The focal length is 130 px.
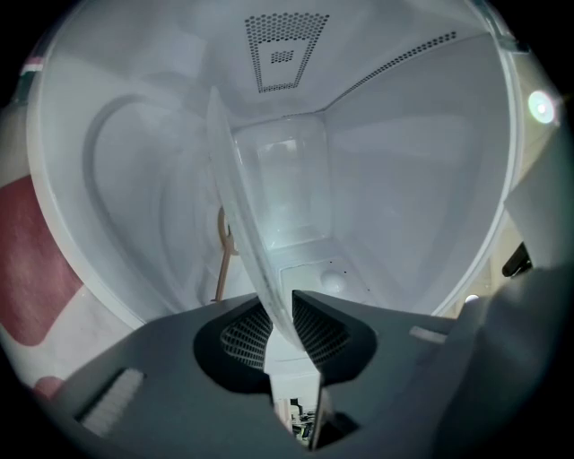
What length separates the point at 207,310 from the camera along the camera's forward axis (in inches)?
2.62

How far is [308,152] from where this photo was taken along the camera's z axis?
9.62 inches

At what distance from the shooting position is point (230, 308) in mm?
71

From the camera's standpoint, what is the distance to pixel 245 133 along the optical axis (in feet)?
0.705

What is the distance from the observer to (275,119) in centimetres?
21.2

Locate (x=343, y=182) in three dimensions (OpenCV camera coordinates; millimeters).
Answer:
(108, -82, 228)

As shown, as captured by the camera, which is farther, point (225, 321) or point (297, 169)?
point (297, 169)

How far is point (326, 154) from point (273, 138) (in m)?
0.109

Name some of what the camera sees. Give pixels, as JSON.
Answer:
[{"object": "clear glass turntable plate", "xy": [240, 202]}]

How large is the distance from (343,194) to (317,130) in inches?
5.36

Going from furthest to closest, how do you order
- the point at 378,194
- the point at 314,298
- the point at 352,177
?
1. the point at 352,177
2. the point at 378,194
3. the point at 314,298

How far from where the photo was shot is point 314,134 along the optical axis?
0.229 m

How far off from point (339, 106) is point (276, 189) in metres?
0.191

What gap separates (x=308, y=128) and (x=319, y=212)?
173mm

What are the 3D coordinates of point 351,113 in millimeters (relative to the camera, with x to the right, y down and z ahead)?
(101, -170, 154)

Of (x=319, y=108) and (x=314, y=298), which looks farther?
(x=319, y=108)

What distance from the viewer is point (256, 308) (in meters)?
0.080

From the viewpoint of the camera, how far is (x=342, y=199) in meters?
0.242
